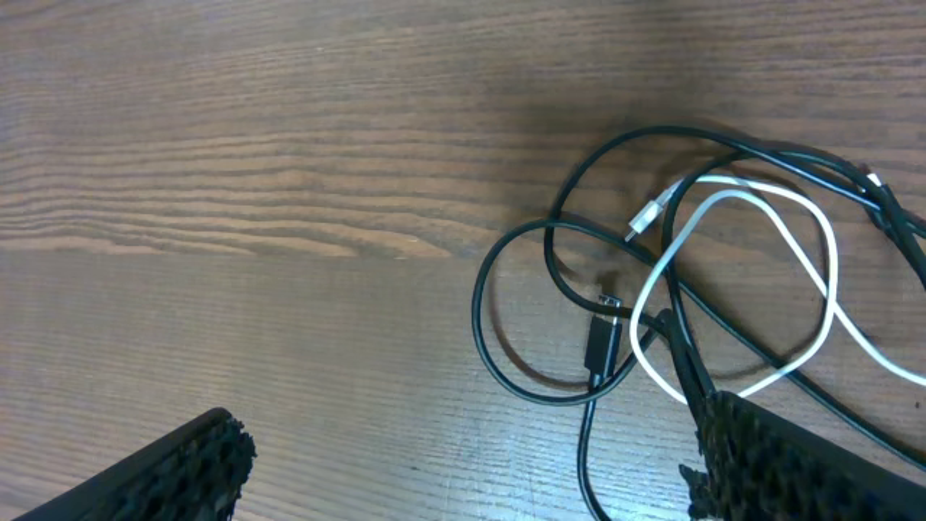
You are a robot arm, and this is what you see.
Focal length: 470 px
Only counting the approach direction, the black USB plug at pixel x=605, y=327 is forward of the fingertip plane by 0.130 m.
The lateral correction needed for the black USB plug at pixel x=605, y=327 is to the right.
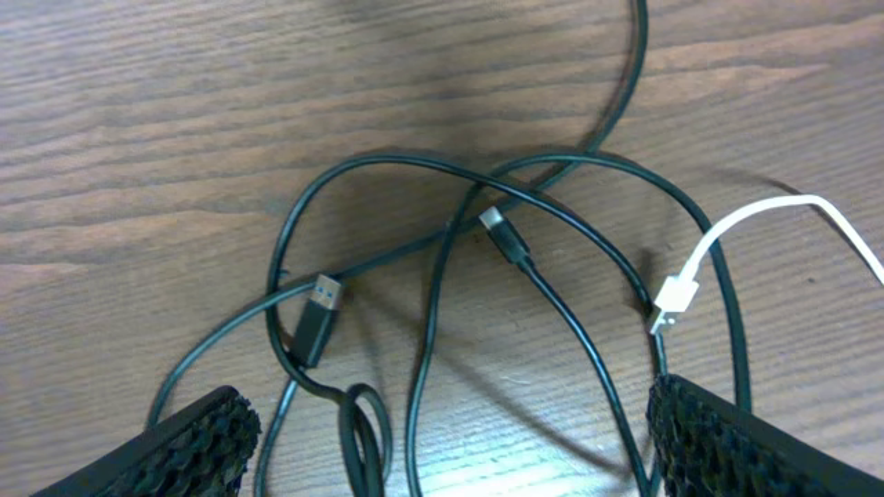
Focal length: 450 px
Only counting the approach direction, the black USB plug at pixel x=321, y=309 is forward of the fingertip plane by 0.089 m.
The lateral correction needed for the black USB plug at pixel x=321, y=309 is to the left.
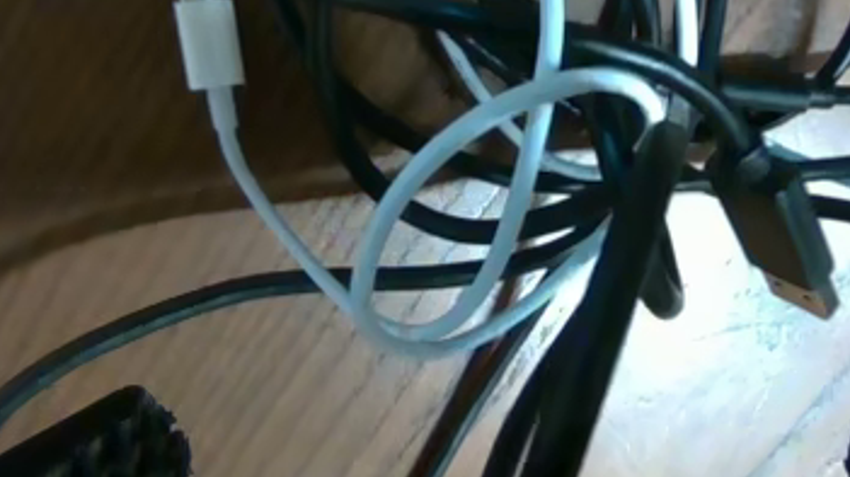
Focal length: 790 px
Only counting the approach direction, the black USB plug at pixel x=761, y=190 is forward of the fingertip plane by 0.035 m.
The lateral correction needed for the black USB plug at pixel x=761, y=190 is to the right.
